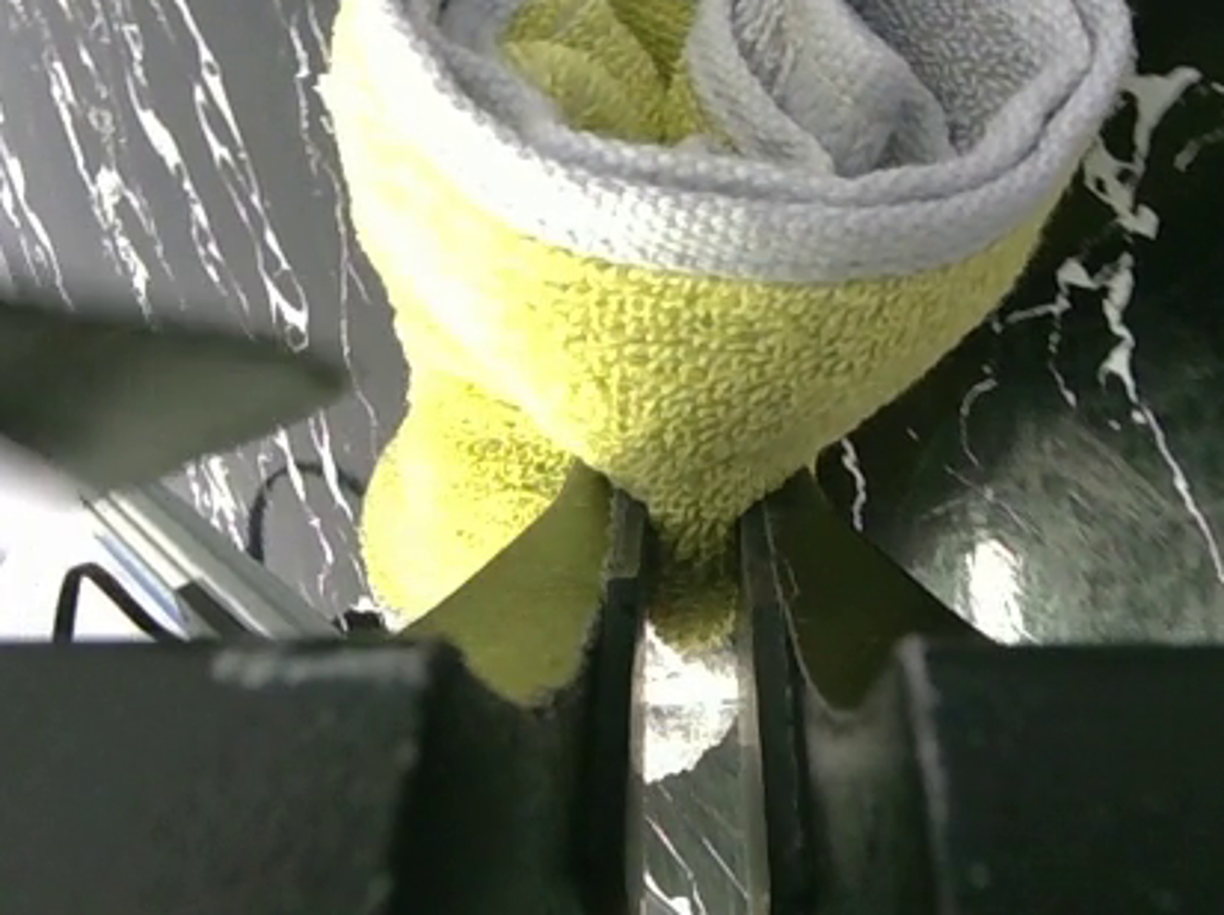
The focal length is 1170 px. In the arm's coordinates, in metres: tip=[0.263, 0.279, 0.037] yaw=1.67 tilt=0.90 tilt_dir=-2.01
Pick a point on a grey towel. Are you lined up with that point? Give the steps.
Grey towel: pixel (730, 10)
Where the gripper would land, going straight down: (840, 363)
Error right in the image ≈ 0.011 m, after correcting for the viewing angle (in raw pixels, the point is left of the landing spot)
Error up in the image ≈ 0.058 m
Image right, in the arm's axes = (cos(yaw), sin(yaw)) = (cos(1.67), sin(1.67)) = (-0.099, 0.995)
Image up, in the arm's axes = (-sin(yaw), cos(yaw)) = (-0.995, -0.099)
Move = error right × image right + error up × image up = 0.011 × (-0.099, 0.995) + 0.058 × (-0.995, -0.099) = (-0.059, 0.005) m
New position = tip + move = (0.263, 0.279) + (-0.059, 0.005) = (0.204, 0.284) m
Length of the move = √((-0.059)² + 0.005²) = 0.059 m
Lined up (within 0.02 m)? 0.059 ≥ 0.02, so no
